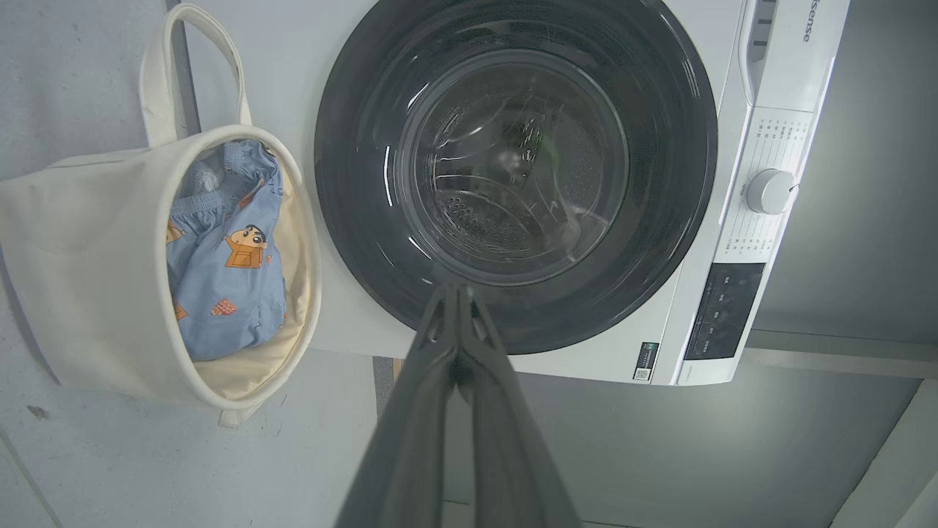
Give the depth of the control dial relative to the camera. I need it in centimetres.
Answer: 45.6 cm
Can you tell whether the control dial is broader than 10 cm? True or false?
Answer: False
